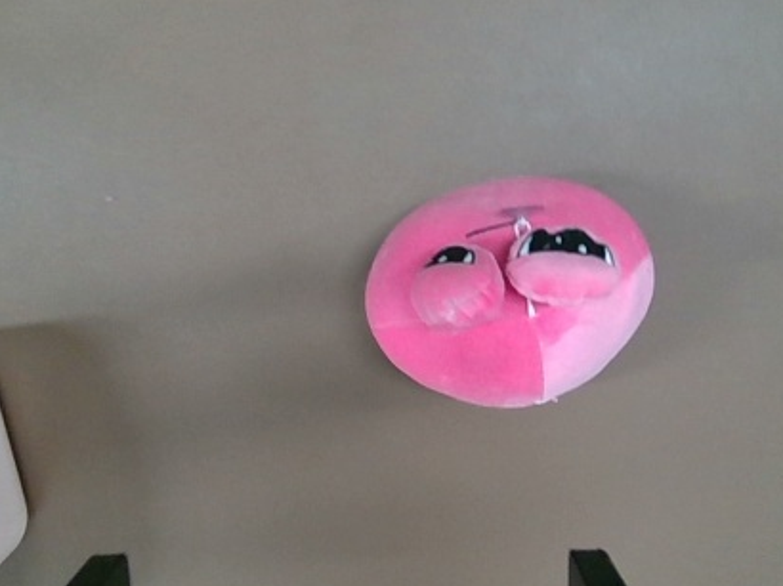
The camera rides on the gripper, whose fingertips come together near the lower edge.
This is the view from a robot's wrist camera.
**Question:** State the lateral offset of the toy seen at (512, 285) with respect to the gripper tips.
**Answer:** right: 7.5 cm

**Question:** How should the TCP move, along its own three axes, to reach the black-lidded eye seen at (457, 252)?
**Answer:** right: 4.4 cm; up: 5.3 cm; forward: 24.7 cm

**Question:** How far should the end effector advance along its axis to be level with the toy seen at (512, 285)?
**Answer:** 24.8 cm

